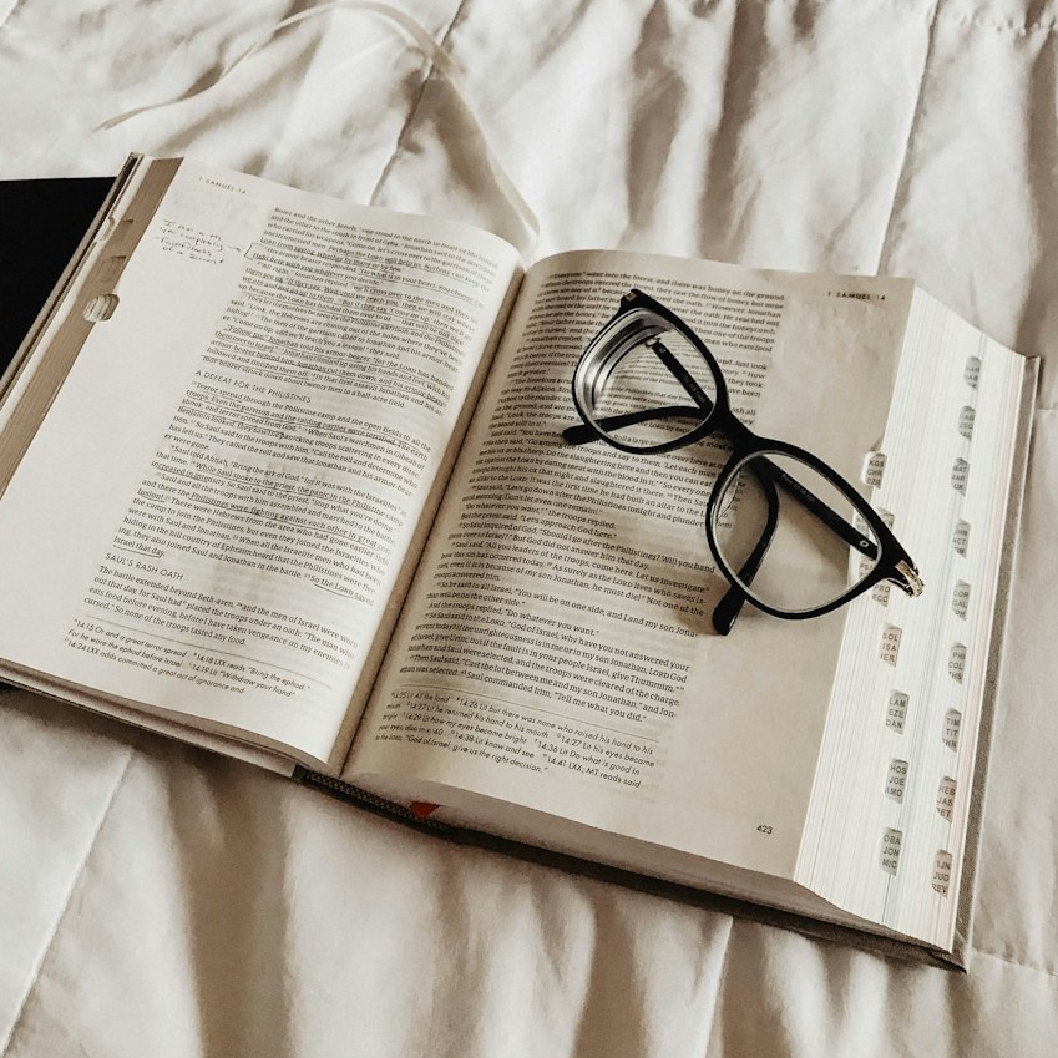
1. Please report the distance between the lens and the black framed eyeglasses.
Looking through the camera, the black framed eyeglasses is about 26.4 inches away.
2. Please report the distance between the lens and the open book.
Looking through the camera, the open book is about 26.4 inches away.
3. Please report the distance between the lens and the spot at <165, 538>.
Looking through the camera, the spot at <165, 538> is about 26.9 inches away.
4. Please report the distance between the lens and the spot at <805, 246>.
Looking through the camera, the spot at <805, 246> is about 30.6 inches away.
